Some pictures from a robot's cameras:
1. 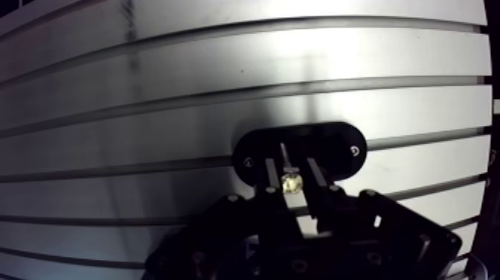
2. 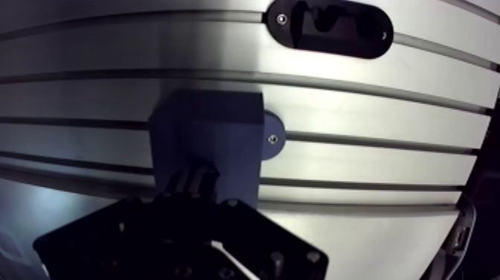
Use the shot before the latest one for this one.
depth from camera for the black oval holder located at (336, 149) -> About 8.1 in
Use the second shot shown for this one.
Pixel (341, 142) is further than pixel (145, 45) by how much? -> About 1.5 in
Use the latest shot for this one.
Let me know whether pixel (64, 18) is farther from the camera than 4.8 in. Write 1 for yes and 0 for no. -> 1
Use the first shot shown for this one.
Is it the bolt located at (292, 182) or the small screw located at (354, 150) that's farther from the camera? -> The small screw
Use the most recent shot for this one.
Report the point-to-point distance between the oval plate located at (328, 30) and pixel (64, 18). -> About 9.1 in
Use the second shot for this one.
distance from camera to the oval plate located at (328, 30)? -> About 7.6 in
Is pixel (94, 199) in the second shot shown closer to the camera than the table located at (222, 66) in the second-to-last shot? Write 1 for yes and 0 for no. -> 0
